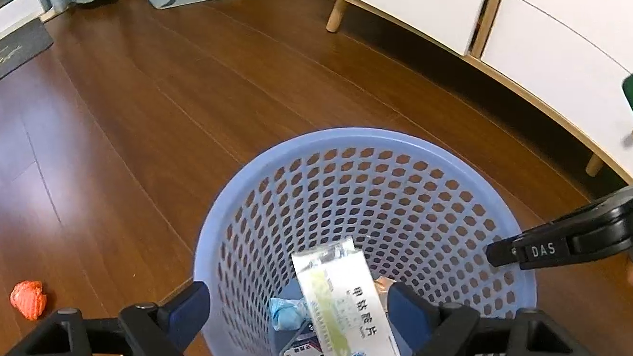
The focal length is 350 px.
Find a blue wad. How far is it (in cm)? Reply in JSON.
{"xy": [285, 313], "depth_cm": 37.8}
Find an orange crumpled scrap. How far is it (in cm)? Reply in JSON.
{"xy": [27, 297], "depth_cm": 34.8}
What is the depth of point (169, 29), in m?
0.769
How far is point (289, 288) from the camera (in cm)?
40.1
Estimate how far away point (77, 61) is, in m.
0.703
